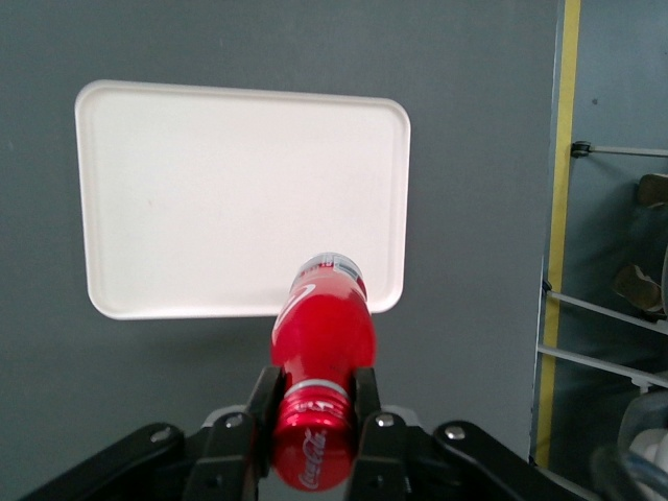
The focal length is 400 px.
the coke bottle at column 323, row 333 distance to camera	0.164 m
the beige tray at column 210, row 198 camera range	0.476 m
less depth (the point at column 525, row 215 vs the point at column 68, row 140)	The point at column 68, row 140
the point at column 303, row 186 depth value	0.492 m
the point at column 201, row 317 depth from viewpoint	0.495 m
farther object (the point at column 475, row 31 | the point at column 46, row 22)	The point at column 475, row 31
